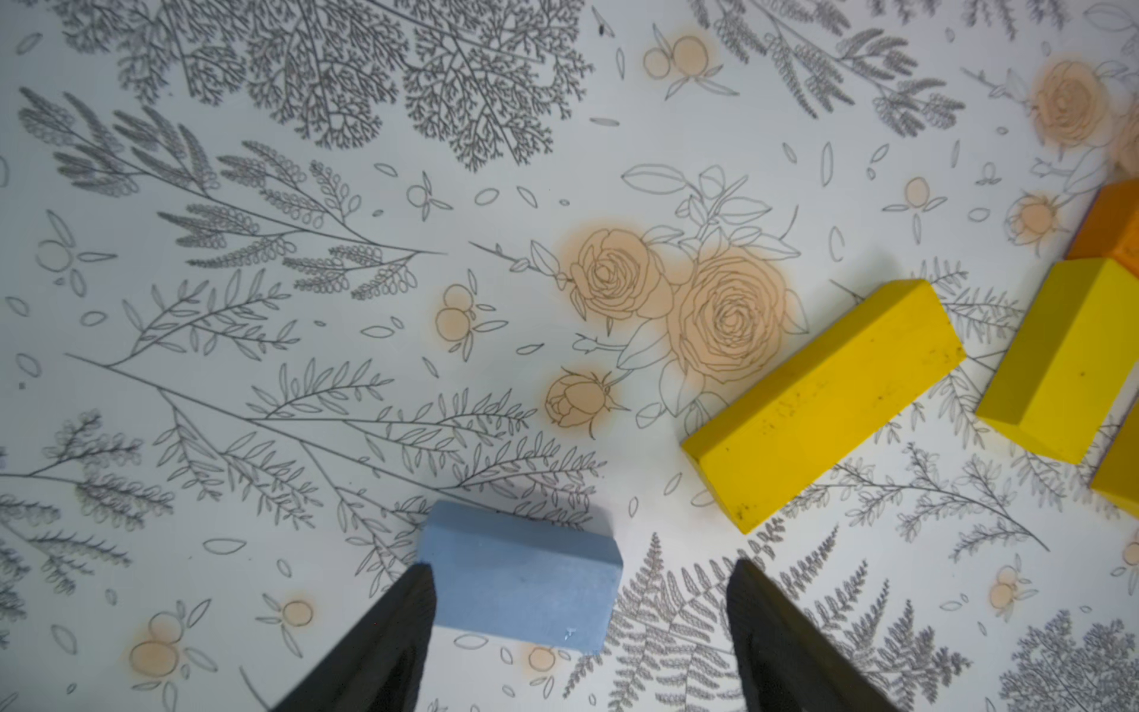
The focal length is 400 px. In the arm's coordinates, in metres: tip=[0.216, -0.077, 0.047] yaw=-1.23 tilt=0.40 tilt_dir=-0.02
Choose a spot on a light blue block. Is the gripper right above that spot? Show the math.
Light blue block: pixel (523, 579)
Spot straight below the gripper: (558, 506)
Error right in the image ≈ -0.011 m
Error up in the image ≈ -0.014 m
Image right, in the arm's axes = (cos(yaw), sin(yaw)) = (cos(-1.23), sin(-1.23)) = (0.334, -0.942)
Image up, in the arm's axes = (-sin(yaw), cos(yaw)) = (0.942, 0.334)
Move = error right * image right + error up * image up = -0.011 * (0.334, -0.942) + (-0.014) * (0.942, 0.334) = (-0.017, 0.006) m
Goal = tip + move = (0.216, -0.077) + (-0.017, 0.006) = (0.199, -0.071) m
Length of the move = sqrt((-0.017)^2 + 0.006^2) = 0.018 m
Lined up (within 0.02 m)? 0.018 < 0.02, so yes
